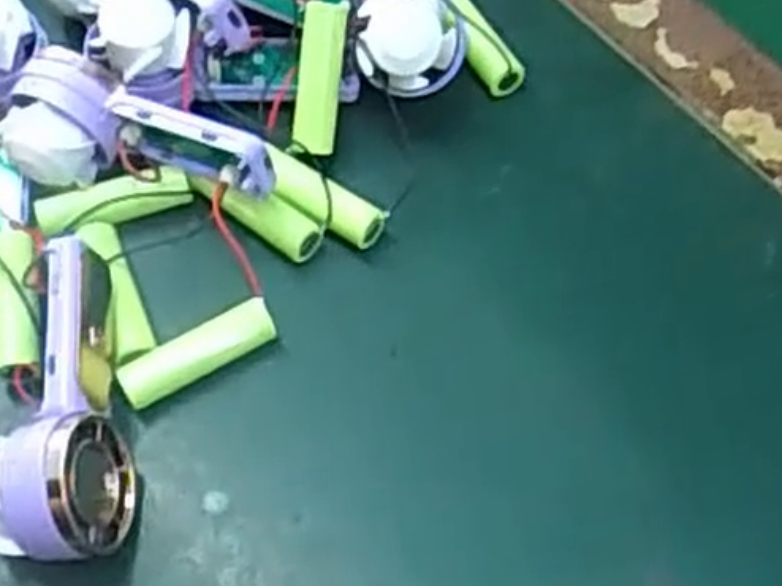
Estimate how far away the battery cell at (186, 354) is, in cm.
35.6
